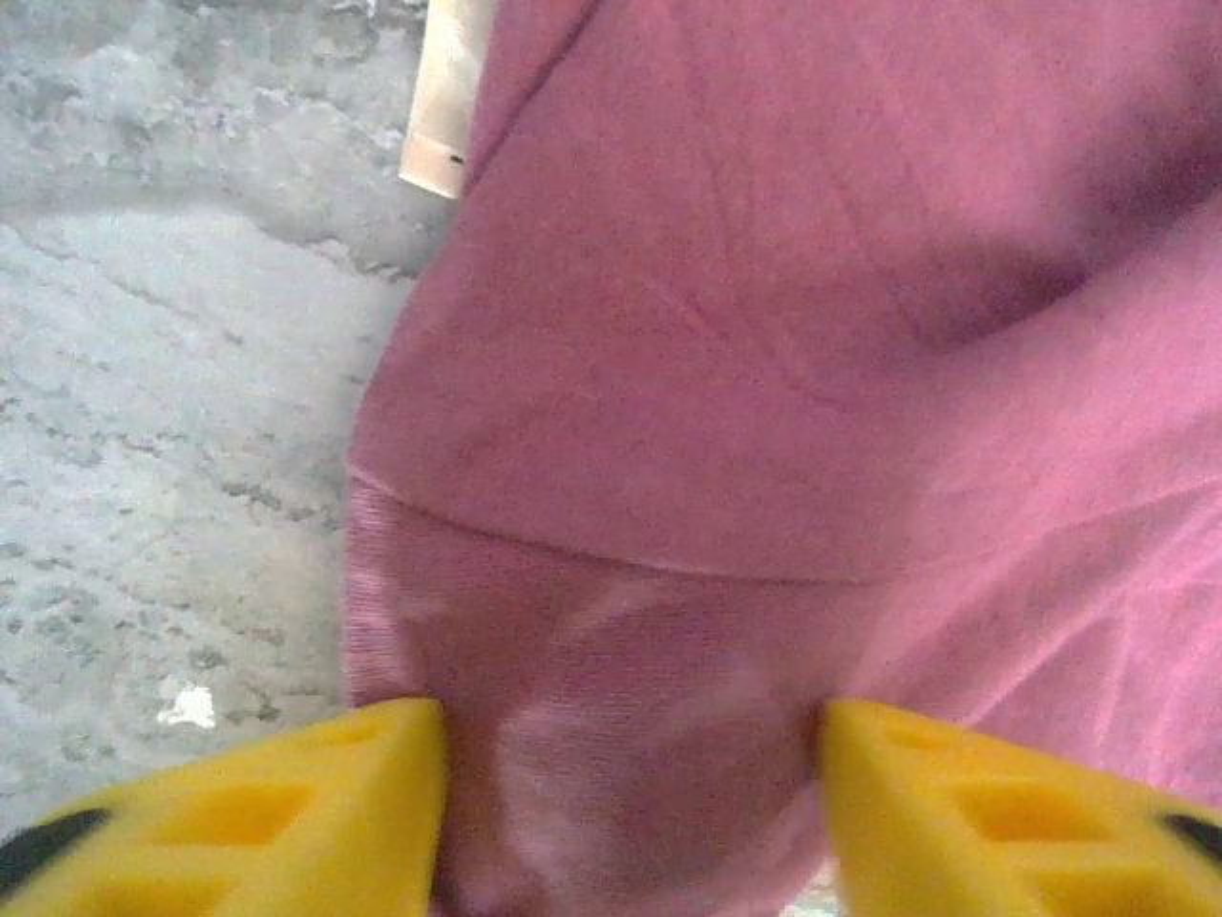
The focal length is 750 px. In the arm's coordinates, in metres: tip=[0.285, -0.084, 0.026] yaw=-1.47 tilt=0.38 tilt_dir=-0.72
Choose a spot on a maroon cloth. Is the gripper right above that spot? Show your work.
Maroon cloth: at (795, 386)
Where the gripper would land: (618, 718)
Error right in the image ≈ 0.024 m
Error up in the image ≈ 0.043 m
Image right, in the arm's axes = (cos(yaw), sin(yaw)) = (cos(-1.47), sin(-1.47)) = (0.101, -0.995)
Image up, in the arm's axes = (-sin(yaw), cos(yaw)) = (0.995, 0.101)
Move = error right × image right + error up × image up = 0.024 × (0.101, -0.995) + 0.043 × (0.995, 0.101) = (0.045, -0.020) m
Target = tip + move = (0.285, -0.084) + (0.045, -0.020) = (0.330, -0.104) m
Distance to move = √(0.045² + (-0.020)²) = 0.049 m
Lined up (within 0.02 m)? 0.049 ≥ 0.02, so no
